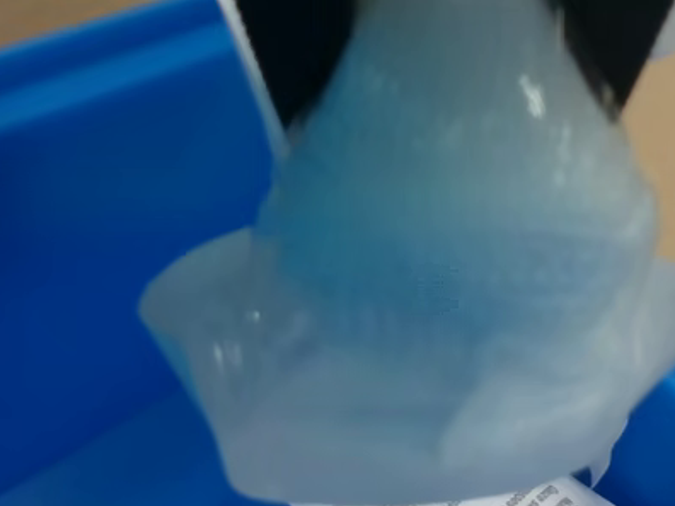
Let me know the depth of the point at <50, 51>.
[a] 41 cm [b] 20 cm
b
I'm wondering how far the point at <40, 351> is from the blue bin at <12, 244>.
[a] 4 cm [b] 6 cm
a
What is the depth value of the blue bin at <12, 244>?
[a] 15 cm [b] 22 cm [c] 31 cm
b
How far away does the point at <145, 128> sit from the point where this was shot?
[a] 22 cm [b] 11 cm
a
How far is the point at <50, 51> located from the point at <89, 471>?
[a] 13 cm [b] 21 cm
a
